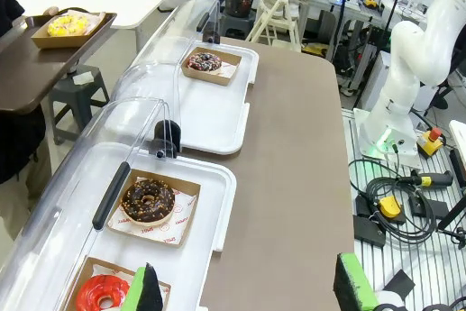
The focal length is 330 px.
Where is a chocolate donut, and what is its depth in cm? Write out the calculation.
Position in the image: (203, 61)
Endpoints: (188, 61), (221, 61)
Size in the image = 221 - 188 = 33 px
True size: about 8.9 cm
Distance from the camera = focal length * true size / size in the image = 330 * 8.9 / 33 = 89.0 cm
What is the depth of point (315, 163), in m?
0.703
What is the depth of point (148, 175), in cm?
59.9
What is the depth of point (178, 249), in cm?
53.3
